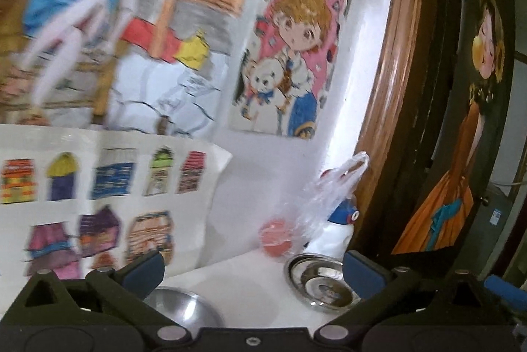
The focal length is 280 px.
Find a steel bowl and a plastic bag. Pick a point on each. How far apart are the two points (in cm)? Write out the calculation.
Steel bowl: pixel (183, 306), depth ≈ 32.4 cm
Plastic bag: pixel (298, 219), depth ≈ 49.1 cm
Offset across the image ≈ 19.5 cm
Depth offset = 49.1 - 32.4 = 16.7 cm
Total distance = sqrt(offset across the image^2 + depth offset^2) = sqrt(19.5^2 + 16.7^2) = 25.7 cm
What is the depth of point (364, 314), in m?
0.066
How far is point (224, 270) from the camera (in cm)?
47.8
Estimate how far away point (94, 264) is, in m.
0.310
